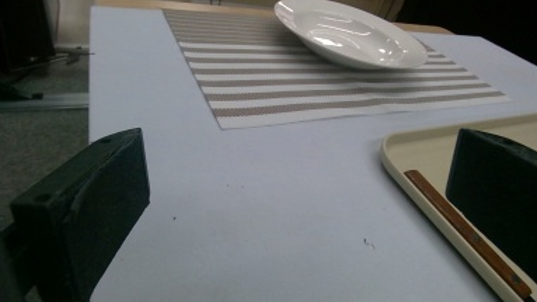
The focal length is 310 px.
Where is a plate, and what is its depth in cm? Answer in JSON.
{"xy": [347, 34], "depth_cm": 45.8}
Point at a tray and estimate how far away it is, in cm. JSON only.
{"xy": [414, 151], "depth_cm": 27.5}
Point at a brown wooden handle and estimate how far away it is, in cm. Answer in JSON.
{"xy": [480, 245], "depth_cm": 19.0}
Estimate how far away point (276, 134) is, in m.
0.254
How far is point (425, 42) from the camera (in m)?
0.572
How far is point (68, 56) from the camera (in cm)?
149.5
